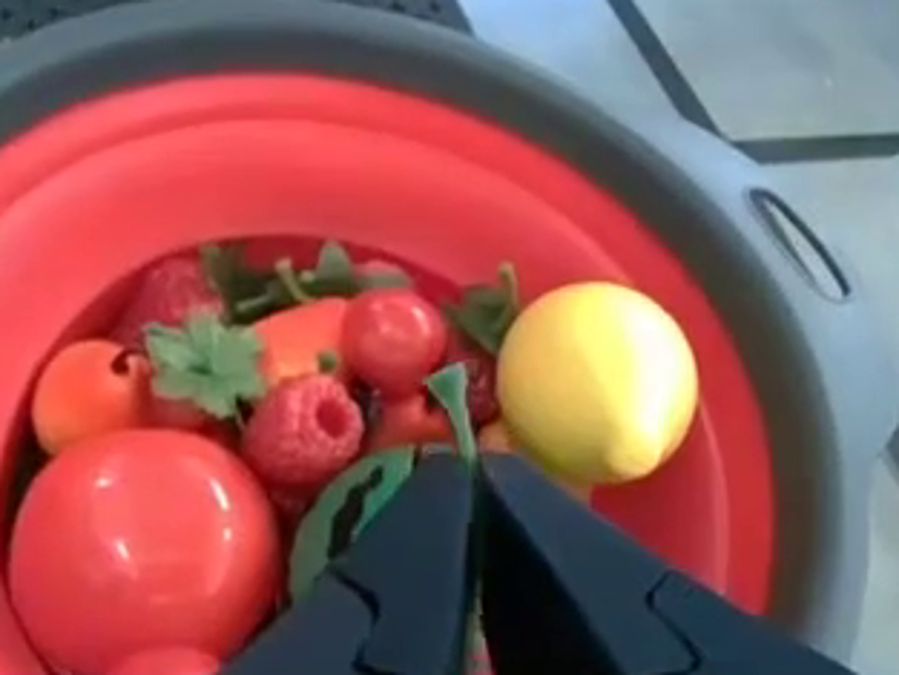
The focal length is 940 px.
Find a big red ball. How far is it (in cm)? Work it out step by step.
Location: (142, 555)
Edges: (10, 558), (280, 558)
Size in pixels = 280 - 10 = 270 px
Real size ≈ 5.3 cm
Depth = focal length · real size / size in pixels = 940 · 5.3 / 270 = 18.5 cm
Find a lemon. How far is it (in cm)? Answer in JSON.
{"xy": [598, 380], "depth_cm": 19.2}
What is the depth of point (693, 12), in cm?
216.2
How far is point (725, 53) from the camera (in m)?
2.095
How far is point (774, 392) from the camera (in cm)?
19.7
